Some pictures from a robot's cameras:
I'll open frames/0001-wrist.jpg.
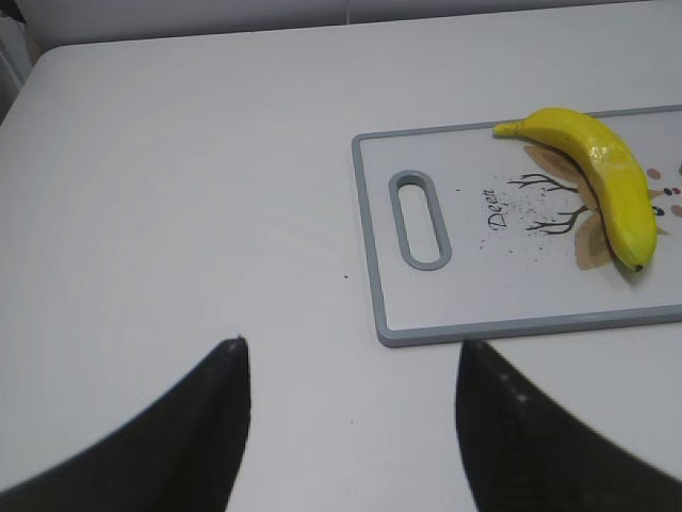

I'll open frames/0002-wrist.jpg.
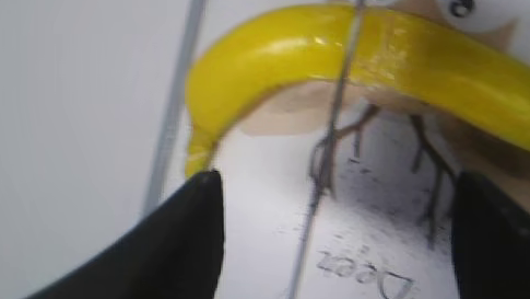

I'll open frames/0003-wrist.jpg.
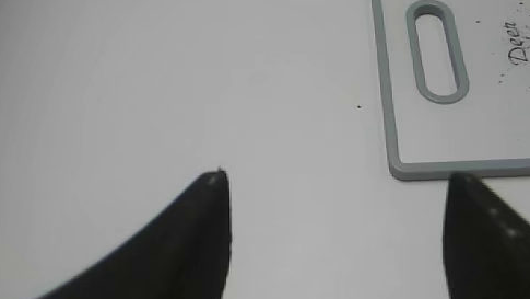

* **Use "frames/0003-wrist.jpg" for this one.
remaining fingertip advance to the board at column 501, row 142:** 24 centimetres.
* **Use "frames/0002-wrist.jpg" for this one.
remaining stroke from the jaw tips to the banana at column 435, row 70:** 11 centimetres.
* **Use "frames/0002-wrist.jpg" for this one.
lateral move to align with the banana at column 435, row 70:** 4 centimetres to the right.
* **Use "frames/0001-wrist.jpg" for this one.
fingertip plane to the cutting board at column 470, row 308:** 24 centimetres.
